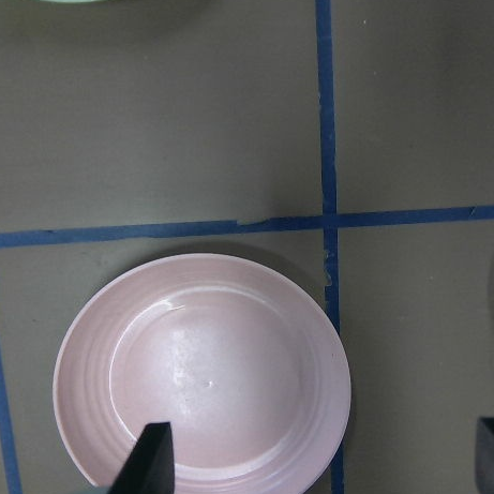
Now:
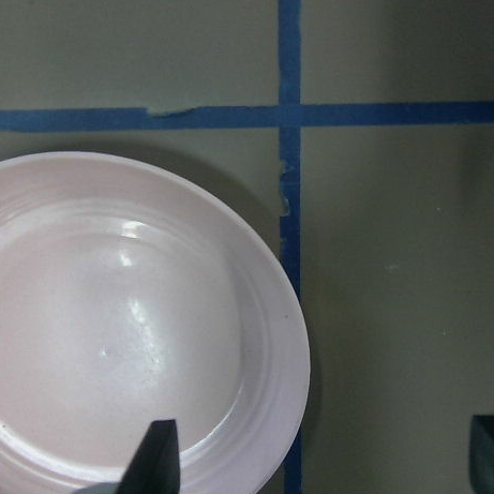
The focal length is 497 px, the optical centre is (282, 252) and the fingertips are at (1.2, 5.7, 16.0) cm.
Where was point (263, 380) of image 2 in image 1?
[316, 401]
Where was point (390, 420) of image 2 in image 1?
[405, 430]
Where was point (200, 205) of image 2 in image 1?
[273, 281]
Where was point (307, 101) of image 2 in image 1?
[340, 211]
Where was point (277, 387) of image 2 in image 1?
[326, 406]
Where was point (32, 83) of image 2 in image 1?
[163, 207]
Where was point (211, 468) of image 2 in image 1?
[280, 467]
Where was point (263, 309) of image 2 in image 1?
[315, 350]
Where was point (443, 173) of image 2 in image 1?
[433, 254]
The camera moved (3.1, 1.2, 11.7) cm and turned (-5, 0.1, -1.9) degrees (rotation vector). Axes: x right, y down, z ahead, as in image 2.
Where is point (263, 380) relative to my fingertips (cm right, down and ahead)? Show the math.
Match in image 1: (316, 401)
Lens distortion: small
Corrected for the turn = (316, 401) rotated by (5, -0.1, 1.9) degrees = (310, 356)
Shift in x = 310 − 263 = 47 px
Pixels from centre = 310 − 282 = 28 px
Depth = (focal length × move right − pixels from centre × move ahead) ÷ shift = (497 × 3.1 − 28 × 11.7) ÷ 47 = (1540.7 − 327.6) ÷ 47 = 1213.1 ÷ 47 = 25.8 cm
Right of the camera = (x − centre x) × depth ÷ focal length = (263 − 282) × 25.8 ÷ 497 = -1.0 cm
Down from the camera = (y − centre y) × depth ÷ focal length = (380 − 252) × 25.8 ÷ 497 = 6.6 cm
Offset = (right, down, depth) − fingertips = (-1.0, 6.6, 25.8) − (1.2, 5.7, 16.0) = (-2.2, 0.9, 9.8) cm
Is that point where the fingertips would close? no
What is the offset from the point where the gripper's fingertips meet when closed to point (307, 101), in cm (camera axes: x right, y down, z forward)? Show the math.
Match in image 1: (340, 211)
Lens distortion: small
Corrected for the turn = (340, 211) rotated by (5, -0.1, 1.9) degrees = (342, 169)
Shift in y = 169 − 101 = 68 px
Pixels from centre = 169 − 252 = -83 px
Depth = (focal length × move down − pixels from centre × move ahead) ÷ shift = (497 × 1.2 − (-83) × 11.7) ÷ 68 = (596.4 − (-971.1)) ÷ 68 = 1567.5 ÷ 68 = 23.1 cm
Right of the camera = (x − centre x) × depth ÷ focal length = (307 − 282) × 23.1 ÷ 497 = 1.2 cm
Down from the camera = (y − centre y) × depth ÷ focal length = (101 − 252) × 23.1 ÷ 497 = -7.0 cm
Offset = (right, down, depth) − fingertips = (1.2, -7.0, 23.1) − (1.2, 5.7, 16.0) = (0.0, -12.7, 7.1) cm
Is that point where the fingertips would close? no
